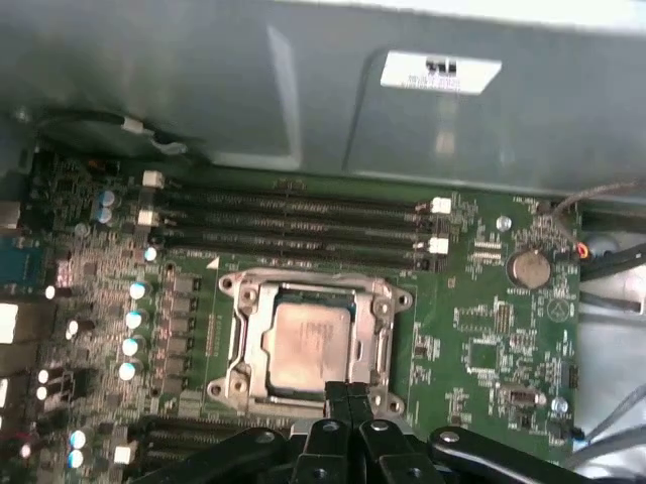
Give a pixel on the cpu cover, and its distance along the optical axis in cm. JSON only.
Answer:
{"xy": [254, 343], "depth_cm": 20.4}

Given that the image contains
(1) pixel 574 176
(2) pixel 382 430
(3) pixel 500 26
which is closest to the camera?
(3) pixel 500 26

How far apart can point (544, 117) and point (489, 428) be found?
6.31 inches

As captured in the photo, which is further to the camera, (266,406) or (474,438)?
(266,406)

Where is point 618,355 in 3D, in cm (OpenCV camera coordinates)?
(17.1, 6.3, 22.8)

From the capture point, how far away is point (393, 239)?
0.214m

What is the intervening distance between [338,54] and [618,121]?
0.311ft

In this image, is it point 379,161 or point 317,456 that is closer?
point 317,456

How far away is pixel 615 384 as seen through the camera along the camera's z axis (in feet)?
0.741

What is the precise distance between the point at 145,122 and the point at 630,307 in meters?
0.278

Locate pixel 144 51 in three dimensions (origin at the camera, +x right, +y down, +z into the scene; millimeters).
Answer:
(-53, -58, 119)

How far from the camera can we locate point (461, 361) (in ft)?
0.696

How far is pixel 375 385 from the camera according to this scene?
204mm

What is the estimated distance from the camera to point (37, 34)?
115 mm

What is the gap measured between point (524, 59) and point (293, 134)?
0.094m

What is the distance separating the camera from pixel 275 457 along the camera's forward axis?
0.342 ft

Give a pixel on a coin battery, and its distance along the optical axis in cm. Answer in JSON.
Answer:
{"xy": [527, 268], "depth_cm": 21.1}

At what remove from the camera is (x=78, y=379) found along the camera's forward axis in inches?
8.00

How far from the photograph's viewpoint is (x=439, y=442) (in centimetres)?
10.7
